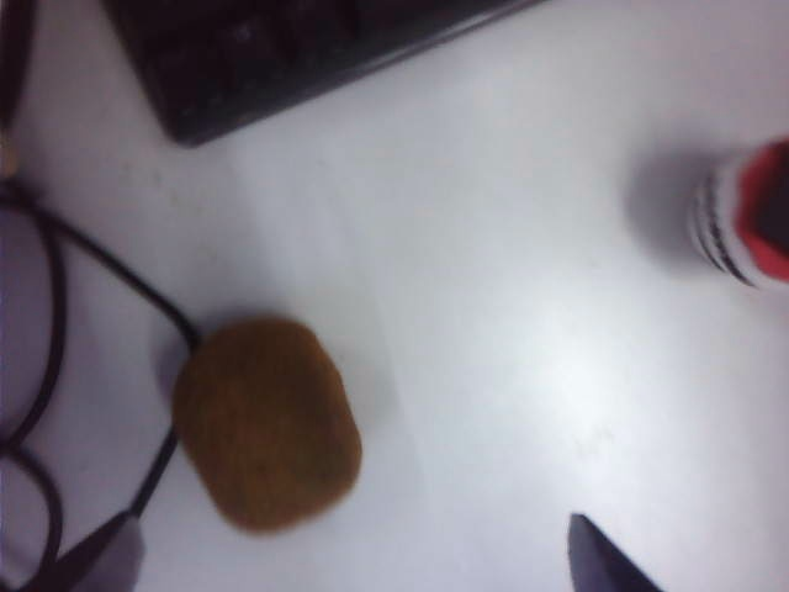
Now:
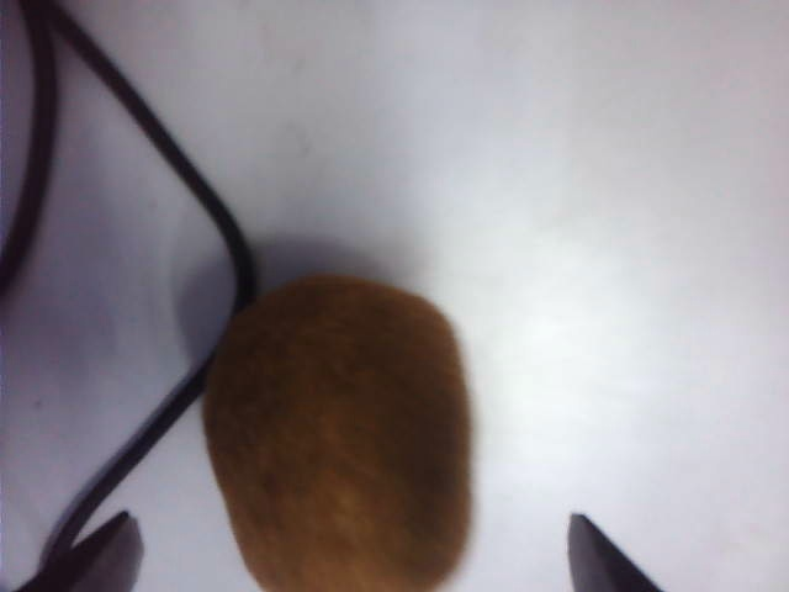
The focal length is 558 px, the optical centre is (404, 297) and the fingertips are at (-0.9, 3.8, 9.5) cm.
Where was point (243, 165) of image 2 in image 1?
[180, 276]
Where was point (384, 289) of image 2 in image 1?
[272, 323]
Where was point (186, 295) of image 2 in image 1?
[161, 369]
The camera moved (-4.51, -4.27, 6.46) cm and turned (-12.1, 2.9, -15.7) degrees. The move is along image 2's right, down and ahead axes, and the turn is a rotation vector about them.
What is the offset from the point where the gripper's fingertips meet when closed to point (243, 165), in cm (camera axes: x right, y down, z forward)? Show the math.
In image 1: (180, 276)
Lens distortion: small
Corrected for the turn = (180, 276) rotated by (12.1, -2.9, 15.7) degrees = (168, 86)
Disparity in y = 86 − 165 = -79 px
Pixels from centre = 86 − 297 = -211 px
Depth = (focal length × move down − pixels from centre × move ahead) / disparity = (558 × (-4.27) − (-211) × 6.46) / (-79) = (-2382.66 − (-1363.06)) / (-79) = -1019.6 / (-79) = 12.9 cm
Right of the camera = (x − centre x) × depth / focal length = (243 − 404) × 12.9 / 558 = -3.7 cm
Down from the camera = (y − centre y) × depth / focal length = (165 − 297) × 12.9 / 558 = -3.1 cm
From the fingertips = (right, down, depth) − fingertips = (-3.7, -3.1, 12.9) − (-0.9, 3.8, 9.5) = (-2.8, -6.9, 3.4) cm
If I closed now, would that point be between the fingertips? no
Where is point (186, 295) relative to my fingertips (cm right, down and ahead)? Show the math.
In image 1: (161, 369)
Lens distortion: small
Corrected for the turn = (161, 369) rotated by (12.1, -2.9, 15.7) degrees = (130, 178)
Disparity in y = 178 − 295 = -117 px
Pixels from centre = 178 − 297 = -119 px
Depth = (focal length × move down − pixels from centre × move ahead) / disparity = (558 × (-4.27) − (-119) × 6.46) / (-117) = (-2382.66 − (-768.74)) / (-117) = -1613.92 / (-117) = 13.8 cm
Right of the camera = (x − centre x) × depth / focal length = (186 − 404) × 13.8 / 558 = -5.4 cm
Down from the camera = (y − centre y) × depth / focal length = (295 − 297) × 13.8 / 558 = 0.0 cm
From the fingertips = (right, down, depth) − fingertips = (-5.4, 0.0, 13.8) − (-0.9, 3.8, 9.5) = (-4.5, -3.8, 4.3) cm
If I closed now, would that point be between the fingertips? no
